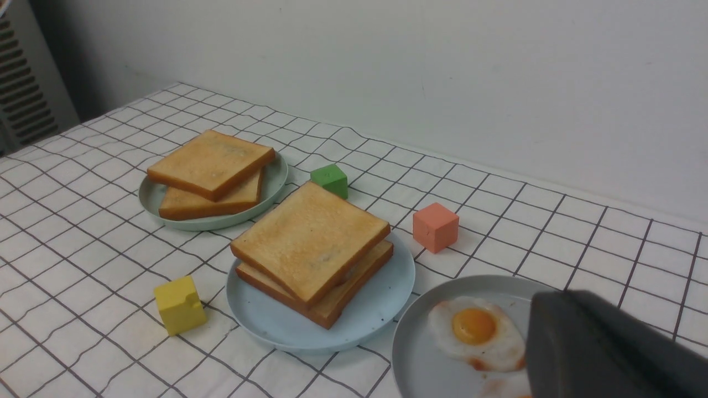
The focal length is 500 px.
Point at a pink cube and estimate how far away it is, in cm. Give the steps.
Location: (436, 221)
Endpoints: (414, 239), (456, 215)
Span in pixels = sqrt((456 - 414)**2 + (239 - 215)**2) = 48 px
Physical span ~ 5.4 cm
Distance from the camera = focal length * physical span / span in pixels = 500 * 5.4 / 48 = 56.2 cm
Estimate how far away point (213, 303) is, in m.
0.50
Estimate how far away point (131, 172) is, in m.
0.71
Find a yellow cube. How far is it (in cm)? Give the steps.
Location: (180, 308)
Endpoints: (171, 282), (188, 330)
Span in pixels = sqrt((188 - 171)**2 + (330 - 282)**2) = 51 px
Physical span ~ 4.8 cm
Distance from the camera = focal length * physical span / span in pixels = 500 * 4.8 / 51 = 47.1 cm
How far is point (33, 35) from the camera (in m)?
1.08
